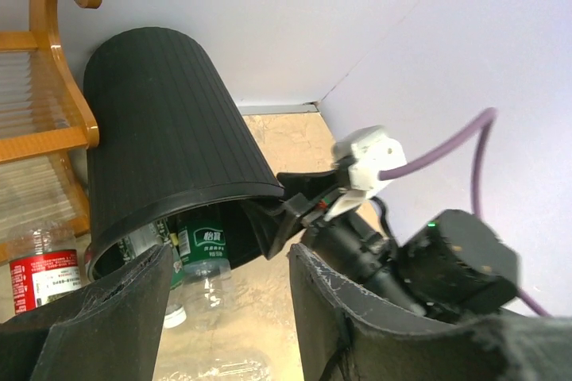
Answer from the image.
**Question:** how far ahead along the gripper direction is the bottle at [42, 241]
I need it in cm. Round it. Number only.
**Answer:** 11

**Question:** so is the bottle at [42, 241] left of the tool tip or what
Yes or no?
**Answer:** yes

